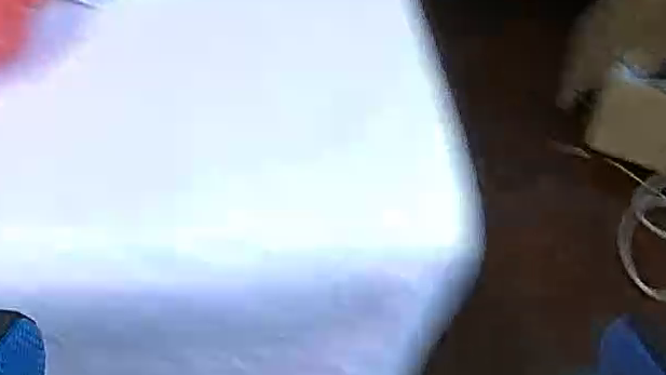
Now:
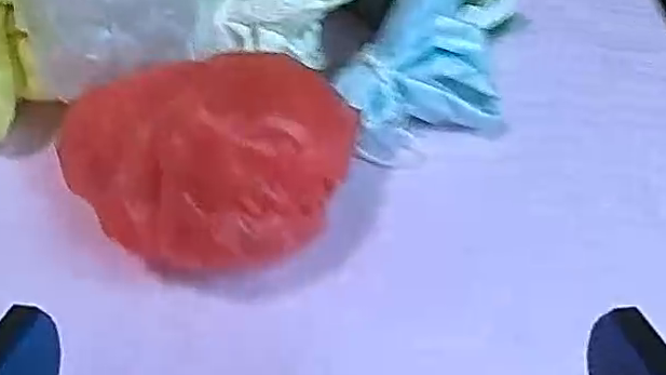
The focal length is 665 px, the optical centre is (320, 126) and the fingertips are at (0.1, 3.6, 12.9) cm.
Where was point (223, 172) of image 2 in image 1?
out of view
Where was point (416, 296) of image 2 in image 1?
[90, 77]
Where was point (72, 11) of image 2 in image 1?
out of view
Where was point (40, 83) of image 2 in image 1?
out of view
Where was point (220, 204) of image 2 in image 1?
out of view
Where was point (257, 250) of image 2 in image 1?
out of view
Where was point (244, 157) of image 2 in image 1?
out of view
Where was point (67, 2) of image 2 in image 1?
out of view
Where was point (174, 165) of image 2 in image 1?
out of view
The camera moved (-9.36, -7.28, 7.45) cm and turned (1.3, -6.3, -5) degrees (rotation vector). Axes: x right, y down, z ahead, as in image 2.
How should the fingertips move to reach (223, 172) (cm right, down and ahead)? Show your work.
Same point in image 1: out of view, so can't triangulate
Estimated depth ≈ 17.4 cm
Right of the camera = (x − centre x) × depth ÷ focal length = (223 − 320) × 17.4 ÷ 665 = -2.5 cm
Down from the camera = (y − centre y) × depth ÷ focal length = (172 − 126) × 17.4 ÷ 665 = 1.2 cm
Offset = (right, down, depth) − fingertips = (-2.5, 1.2, 17.4) − (0.1, 3.6, 12.9) = (-2.6, -2.4, 4.5) cm
Between the fingers? no
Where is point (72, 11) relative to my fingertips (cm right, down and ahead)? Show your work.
Same point in image 1: out of view, so can't triangulate
Estimated depth ≈ 20.6 cm
Right of the camera ≈ -8.2 cm
Down from the camera ≈ -3.8 cm
Offset = (right, down, depth) − fingertips = (-8.2, -3.8, 20.6) − (0.1, 3.6, 12.9) = (-8.3, -7.4, 7.7) cm
Between the fingers? no
